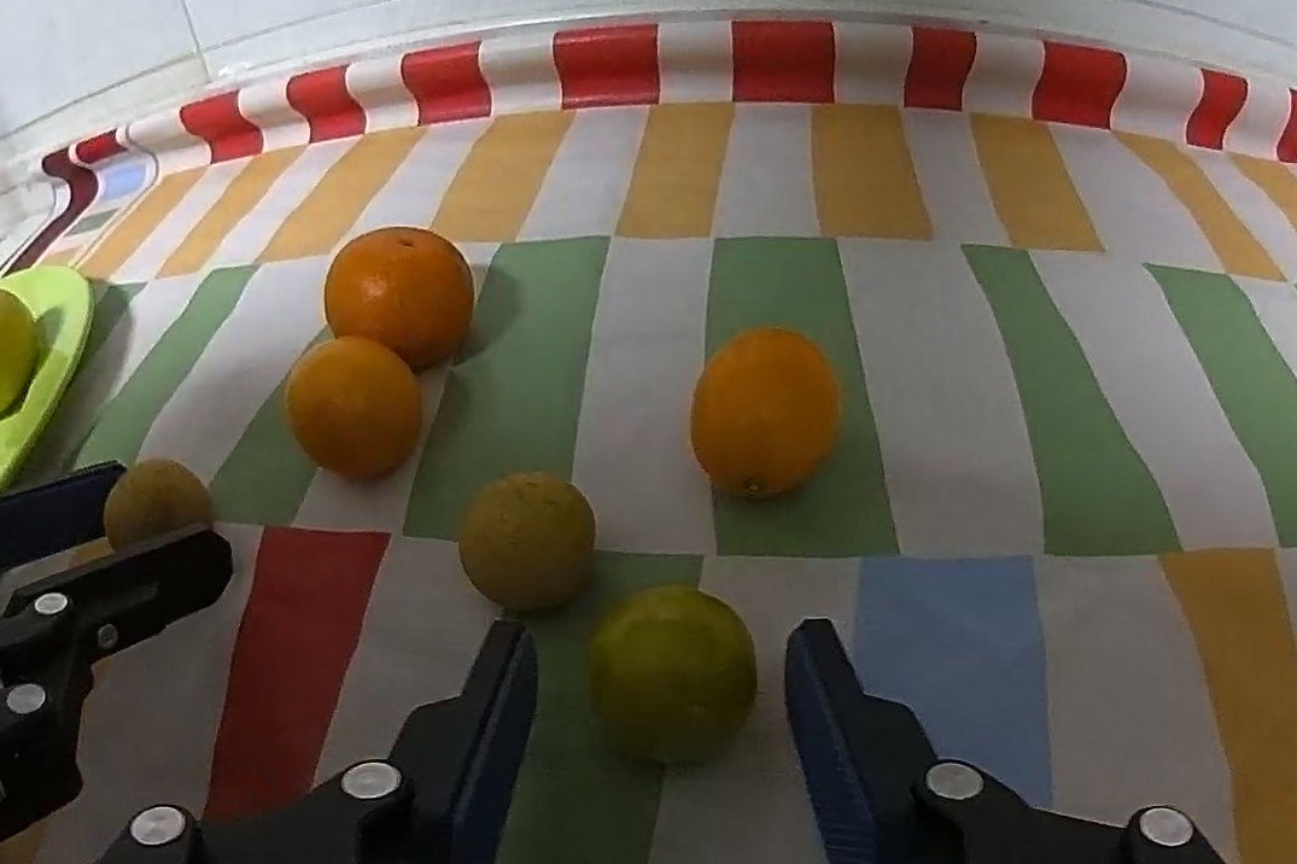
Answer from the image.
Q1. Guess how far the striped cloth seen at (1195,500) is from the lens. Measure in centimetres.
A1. 14.5

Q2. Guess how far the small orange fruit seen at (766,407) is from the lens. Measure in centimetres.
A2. 14.5

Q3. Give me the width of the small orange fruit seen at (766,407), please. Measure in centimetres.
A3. 3.1

